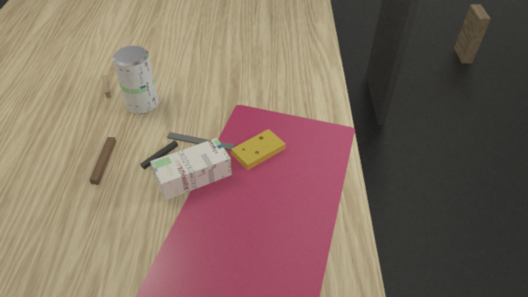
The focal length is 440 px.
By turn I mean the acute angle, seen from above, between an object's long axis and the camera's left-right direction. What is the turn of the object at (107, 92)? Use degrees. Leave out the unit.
70
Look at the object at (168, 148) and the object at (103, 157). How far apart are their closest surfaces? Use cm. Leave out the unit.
6.2
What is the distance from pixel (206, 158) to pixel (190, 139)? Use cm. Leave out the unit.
10.5
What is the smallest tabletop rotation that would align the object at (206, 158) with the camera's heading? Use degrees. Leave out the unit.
61
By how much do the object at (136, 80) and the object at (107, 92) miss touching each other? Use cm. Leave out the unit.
3.9
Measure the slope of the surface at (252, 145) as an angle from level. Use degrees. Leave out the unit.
0
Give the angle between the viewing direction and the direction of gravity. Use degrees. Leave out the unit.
44
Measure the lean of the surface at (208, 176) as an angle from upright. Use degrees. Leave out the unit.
0
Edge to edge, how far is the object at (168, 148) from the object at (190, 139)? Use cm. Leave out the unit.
0.9
